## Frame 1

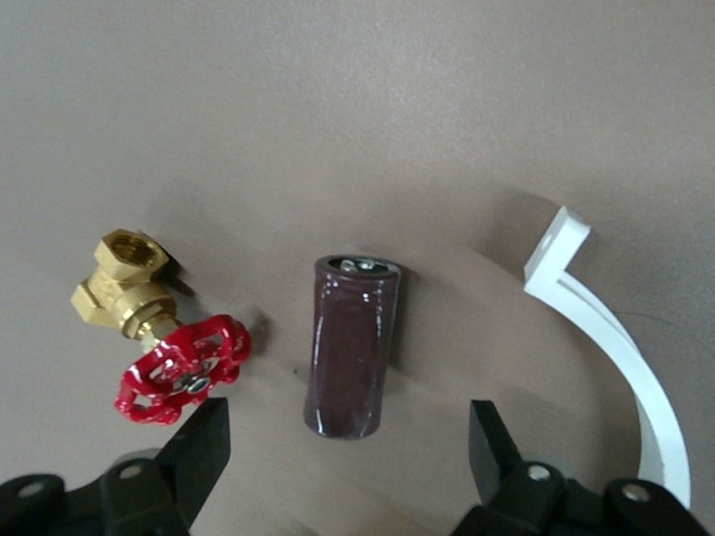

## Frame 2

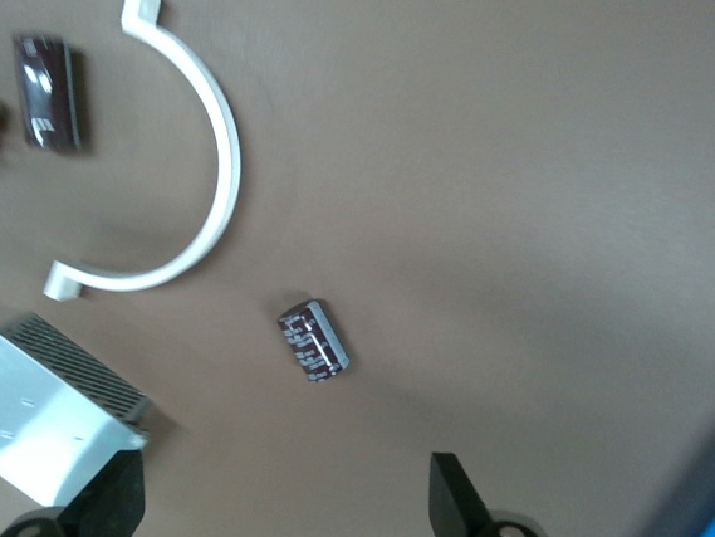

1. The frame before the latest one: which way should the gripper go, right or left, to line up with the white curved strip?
right
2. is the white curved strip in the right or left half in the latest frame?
left
